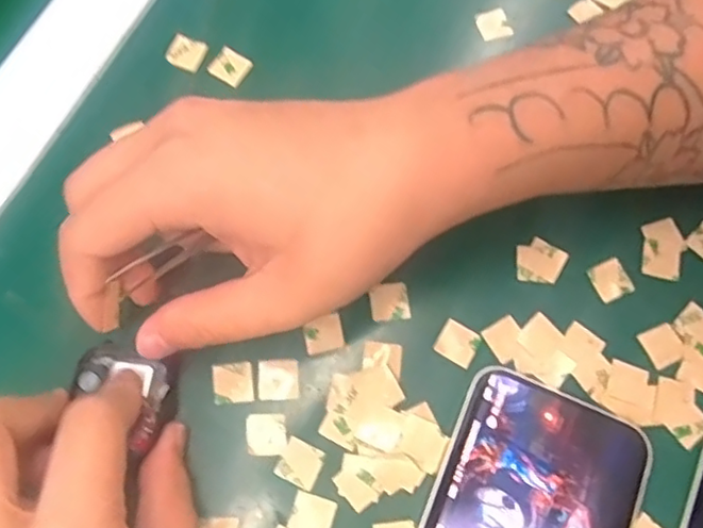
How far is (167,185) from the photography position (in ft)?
0.626

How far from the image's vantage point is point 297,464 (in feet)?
0.804

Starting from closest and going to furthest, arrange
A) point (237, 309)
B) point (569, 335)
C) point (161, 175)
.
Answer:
1. point (161, 175)
2. point (237, 309)
3. point (569, 335)

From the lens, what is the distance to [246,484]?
242mm

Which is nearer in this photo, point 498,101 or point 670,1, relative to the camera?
point 498,101

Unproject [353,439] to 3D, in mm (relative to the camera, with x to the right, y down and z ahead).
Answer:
(1, 67, 250)

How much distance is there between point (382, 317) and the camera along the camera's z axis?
0.878ft

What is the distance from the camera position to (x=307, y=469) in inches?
9.64

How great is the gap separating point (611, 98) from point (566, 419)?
118 mm

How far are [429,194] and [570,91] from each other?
2.43 inches

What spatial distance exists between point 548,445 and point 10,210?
0.770 ft

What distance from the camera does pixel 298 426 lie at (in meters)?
0.250

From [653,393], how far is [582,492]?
0.052 metres

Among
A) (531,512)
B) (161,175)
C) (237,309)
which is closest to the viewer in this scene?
(161,175)

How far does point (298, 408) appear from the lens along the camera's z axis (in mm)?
252

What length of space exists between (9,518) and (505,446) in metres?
0.168

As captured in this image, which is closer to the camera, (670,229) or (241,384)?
(241,384)

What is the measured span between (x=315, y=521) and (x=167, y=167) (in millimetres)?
138

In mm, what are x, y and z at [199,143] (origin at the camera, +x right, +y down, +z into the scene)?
(-46, -36, 195)

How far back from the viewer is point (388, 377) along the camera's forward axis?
0.256m

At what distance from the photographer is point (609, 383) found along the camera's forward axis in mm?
265

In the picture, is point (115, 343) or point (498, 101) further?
point (115, 343)

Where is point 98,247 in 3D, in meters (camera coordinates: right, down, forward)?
(-0.080, -0.005, 0.204)
